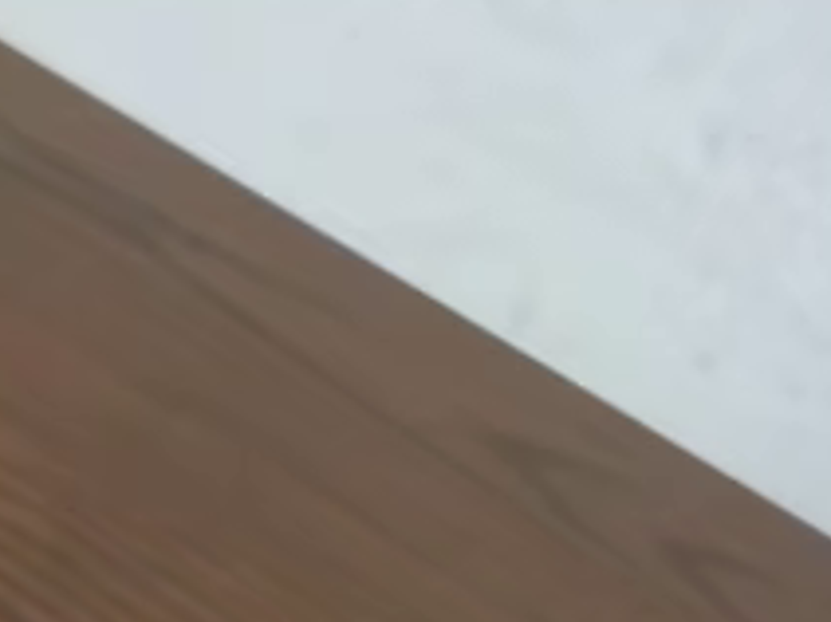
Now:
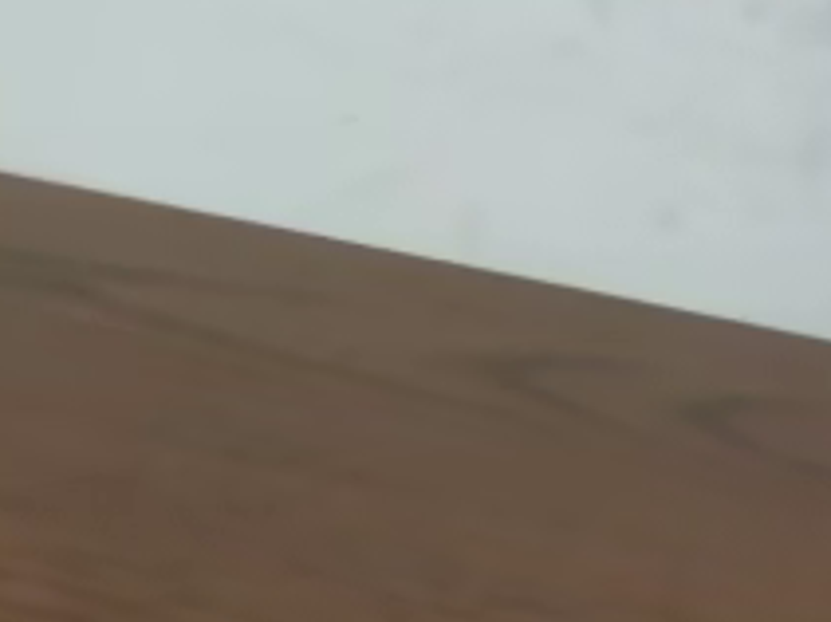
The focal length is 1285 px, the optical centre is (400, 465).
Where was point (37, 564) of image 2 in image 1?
[38, 492]
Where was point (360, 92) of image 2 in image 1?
[464, 146]
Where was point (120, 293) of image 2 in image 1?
[179, 254]
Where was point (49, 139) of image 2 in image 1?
[152, 83]
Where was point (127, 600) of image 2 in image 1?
[116, 556]
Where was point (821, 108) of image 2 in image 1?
out of view
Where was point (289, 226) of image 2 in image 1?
[351, 245]
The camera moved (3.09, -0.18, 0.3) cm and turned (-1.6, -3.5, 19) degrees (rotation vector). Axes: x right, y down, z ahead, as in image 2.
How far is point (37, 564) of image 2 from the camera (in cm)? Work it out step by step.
Same point in image 1: (38, 492)
Lens distortion: small
Without the rotation = (38, 492) rotated by (1.6, 3.5, -19) degrees = (143, 558)
Disparity in x = 143 - 37 = 106 px
Pixels from centre = 143 - 400 = -257 px
Depth = (focal length * move right - pixels from centre * move ahead) / disparity = (1285 * 3.09 - (-257) * 0.3) / 106 = (3970.65 - (-77.1)) / 106 = 4047.75 / 106 = 38.2 cm
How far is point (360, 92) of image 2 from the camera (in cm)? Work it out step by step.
Same point in image 1: (464, 146)
Lens distortion: small
Without the rotation = (464, 146) rotated by (1.6, 3.5, -19) degrees = (428, 91)
Disparity in x = 428 - 360 = 68 px
Pixels from centre = 428 - 400 = 28 px
Depth = (focal length * move right - pixels from centre * move ahead) / disparity = (1285 * 3.09 - 28 * 0.3) / 68 = (3970.65 - 8.4) / 68 = 3962.25 / 68 = 58.3 cm
